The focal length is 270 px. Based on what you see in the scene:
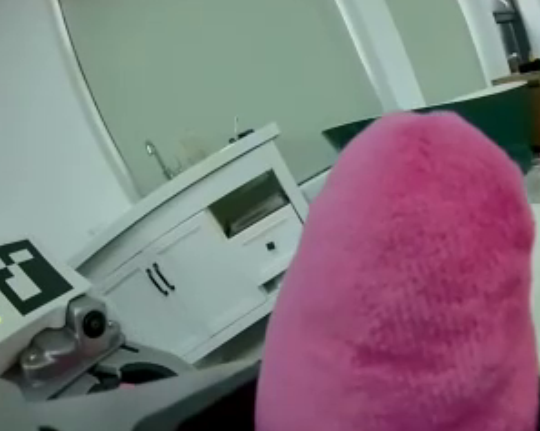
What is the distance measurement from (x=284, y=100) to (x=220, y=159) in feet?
2.670

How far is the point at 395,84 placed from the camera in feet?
4.874

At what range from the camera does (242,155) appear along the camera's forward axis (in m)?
1.053

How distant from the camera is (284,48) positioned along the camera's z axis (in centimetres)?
159.2

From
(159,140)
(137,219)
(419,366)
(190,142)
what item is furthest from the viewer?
(159,140)

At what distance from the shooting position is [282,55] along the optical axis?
5.252 feet

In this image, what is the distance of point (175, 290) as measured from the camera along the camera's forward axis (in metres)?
1.132

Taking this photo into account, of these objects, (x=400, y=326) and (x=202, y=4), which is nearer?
(x=400, y=326)

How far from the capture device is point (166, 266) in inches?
43.77

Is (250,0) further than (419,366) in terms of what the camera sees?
Yes

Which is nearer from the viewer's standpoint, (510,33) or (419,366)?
(419,366)

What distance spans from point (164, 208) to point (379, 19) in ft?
5.063

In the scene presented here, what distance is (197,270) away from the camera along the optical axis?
112.6cm

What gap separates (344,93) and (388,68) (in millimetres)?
317

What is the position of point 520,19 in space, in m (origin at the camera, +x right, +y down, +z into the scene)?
(2.121, -2.013, 1.572)

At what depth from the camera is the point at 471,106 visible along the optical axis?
863 mm

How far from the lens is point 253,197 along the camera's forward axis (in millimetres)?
1463

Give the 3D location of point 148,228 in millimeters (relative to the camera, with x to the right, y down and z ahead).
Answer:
(-453, 42, 1077)

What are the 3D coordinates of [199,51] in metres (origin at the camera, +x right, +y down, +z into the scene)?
(-0.460, -0.924, 1.579)

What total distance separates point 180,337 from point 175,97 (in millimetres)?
1250

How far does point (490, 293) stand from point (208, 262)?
112.9cm

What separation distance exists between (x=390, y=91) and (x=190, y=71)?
1182 mm

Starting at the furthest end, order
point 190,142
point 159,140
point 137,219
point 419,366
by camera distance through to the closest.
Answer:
point 159,140 > point 190,142 > point 137,219 > point 419,366
